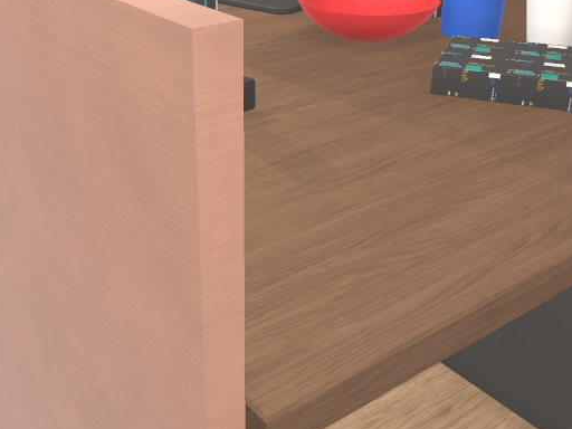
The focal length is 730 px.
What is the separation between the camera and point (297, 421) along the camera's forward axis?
1.208ft

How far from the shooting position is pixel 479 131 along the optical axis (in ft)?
2.228

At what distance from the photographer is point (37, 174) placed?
39.8cm

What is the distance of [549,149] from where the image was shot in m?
0.646

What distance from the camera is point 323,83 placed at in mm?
792

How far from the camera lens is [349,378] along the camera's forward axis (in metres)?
0.382

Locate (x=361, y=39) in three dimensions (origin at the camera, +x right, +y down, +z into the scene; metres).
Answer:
(0.096, -0.223, 0.935)

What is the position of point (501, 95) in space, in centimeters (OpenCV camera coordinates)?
(21.5, -11.9, 74.3)

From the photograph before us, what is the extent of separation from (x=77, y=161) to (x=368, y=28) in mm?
624

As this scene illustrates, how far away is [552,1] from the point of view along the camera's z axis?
2.858ft

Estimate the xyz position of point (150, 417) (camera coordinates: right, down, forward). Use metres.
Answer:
(-0.067, 0.101, 0.362)

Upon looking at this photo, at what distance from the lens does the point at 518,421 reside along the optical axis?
1.602 metres

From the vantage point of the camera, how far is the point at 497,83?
2.423 feet
